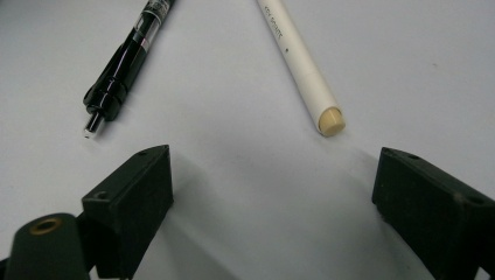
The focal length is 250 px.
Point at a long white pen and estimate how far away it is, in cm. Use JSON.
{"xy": [315, 91], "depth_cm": 11.5}
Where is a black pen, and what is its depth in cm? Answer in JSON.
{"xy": [105, 96], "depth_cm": 11.5}
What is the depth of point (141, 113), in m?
0.122
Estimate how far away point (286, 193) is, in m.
0.104
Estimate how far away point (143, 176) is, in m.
0.067
